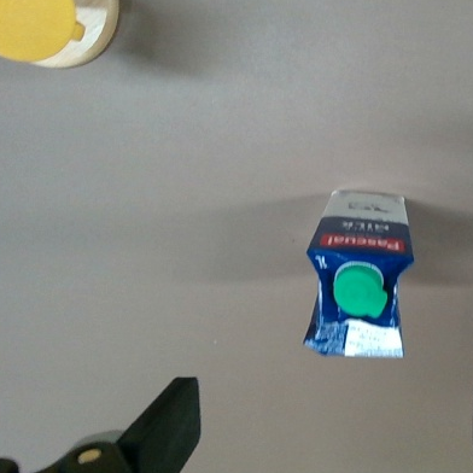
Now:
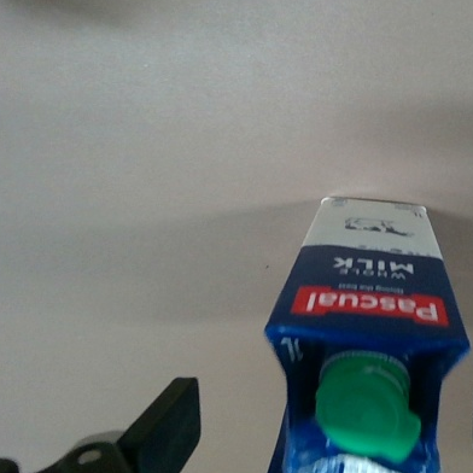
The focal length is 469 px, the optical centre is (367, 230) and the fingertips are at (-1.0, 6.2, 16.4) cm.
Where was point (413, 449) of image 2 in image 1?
[383, 311]
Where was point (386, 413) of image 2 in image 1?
[370, 292]
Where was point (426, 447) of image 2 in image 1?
[391, 311]
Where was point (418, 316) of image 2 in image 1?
[388, 247]
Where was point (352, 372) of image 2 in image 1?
[352, 272]
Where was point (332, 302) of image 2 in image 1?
[341, 241]
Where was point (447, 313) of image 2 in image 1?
[404, 245]
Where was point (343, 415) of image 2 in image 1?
[347, 294]
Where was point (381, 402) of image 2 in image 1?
[367, 287]
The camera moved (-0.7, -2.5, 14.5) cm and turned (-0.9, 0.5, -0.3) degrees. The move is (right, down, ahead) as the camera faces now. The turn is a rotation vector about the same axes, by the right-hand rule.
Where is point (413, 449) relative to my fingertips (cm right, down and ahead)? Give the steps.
Match in image 1: (383, 311)
Lens distortion: small
Corrected for the turn = (383, 311) rotated by (0.9, -0.5, 0.3) degrees = (378, 303)
Shift in y = 303 - 449 = -146 px
Pixels from centre = 303 - 230 = 73 px
Depth = (focal length * move down - pixels from centre * move ahead) / shift = (469 * (-2.5) - 73 * 14.5) / (-146) = (-1172.5 - 1058.5) / (-146) = -2231 / (-146) = 15.3 cm
Right of the camera = (x - centre x) * depth / focal length = (413 - 367) * 15.3 / 469 = 1.5 cm
Down from the camera = (y - centre y) * depth / focal length = (449 - 230) * 15.3 / 469 = 7.1 cm
Offset = (right, down, depth) - fingertips = (1.5, 7.1, 15.3) - (-1.0, 6.2, 16.4) = (2.5, 0.9, -1.1) cm
Between the fingers? maybe
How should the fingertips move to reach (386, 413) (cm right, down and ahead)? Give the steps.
Match in image 1: (370, 292)
Lens distortion: small
Corrected for the turn = (370, 292) rotated by (0.9, -0.5, 0.3) degrees = (366, 285)
Shift in y = 285 - 413 = -128 px
Pixels from centre = 285 - 230 = 55 px
Depth = (focal length * move down - pixels from centre * move ahead) / shift = (469 * (-2.5) - 55 * 14.5) / (-128) = (-1172.5 - 797.5) / (-128) = -1970 / (-128) = 15.4 cm
Right of the camera = (x - centre x) * depth / focal length = (386 - 367) * 15.4 / 469 = 0.6 cm
Down from the camera = (y - centre y) * depth / focal length = (413 - 230) * 15.4 / 469 = 6.0 cm
Offset = (right, down, depth) - fingertips = (0.6, 6.0, 15.4) - (-1.0, 6.2, 16.4) = (1.6, -0.2, -1.0) cm
Between the fingers? yes
